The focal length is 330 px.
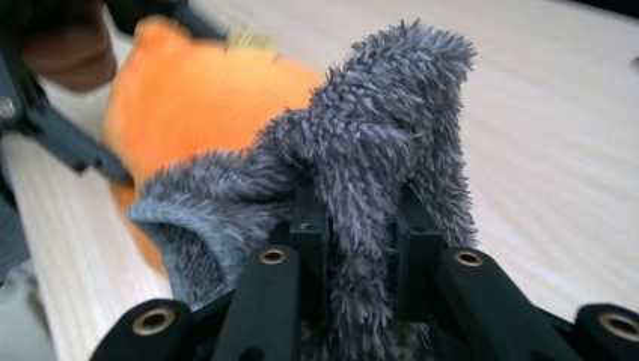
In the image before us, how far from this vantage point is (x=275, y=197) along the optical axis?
0.09m

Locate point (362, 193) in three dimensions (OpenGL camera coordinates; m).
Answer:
(0.010, -0.003, -0.079)

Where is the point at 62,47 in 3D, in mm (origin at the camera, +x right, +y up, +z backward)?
(-130, 67, -165)

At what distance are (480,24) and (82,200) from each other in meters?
0.44

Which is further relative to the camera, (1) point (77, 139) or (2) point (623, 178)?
(2) point (623, 178)

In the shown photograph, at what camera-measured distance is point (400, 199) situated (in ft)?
0.28

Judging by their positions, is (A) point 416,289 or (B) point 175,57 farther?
(B) point 175,57

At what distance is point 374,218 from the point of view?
7.8 cm

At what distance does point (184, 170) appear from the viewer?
0.10m

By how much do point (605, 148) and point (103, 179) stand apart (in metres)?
0.38

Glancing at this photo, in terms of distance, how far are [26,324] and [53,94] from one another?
0.21 meters

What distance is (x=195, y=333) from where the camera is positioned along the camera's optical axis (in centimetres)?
6.0

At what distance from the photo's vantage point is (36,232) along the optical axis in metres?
0.21

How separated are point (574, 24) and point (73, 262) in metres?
0.53

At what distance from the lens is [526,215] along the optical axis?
0.21m

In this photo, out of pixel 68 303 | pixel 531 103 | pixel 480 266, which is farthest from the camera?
pixel 531 103

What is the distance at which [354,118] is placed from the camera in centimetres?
8.0
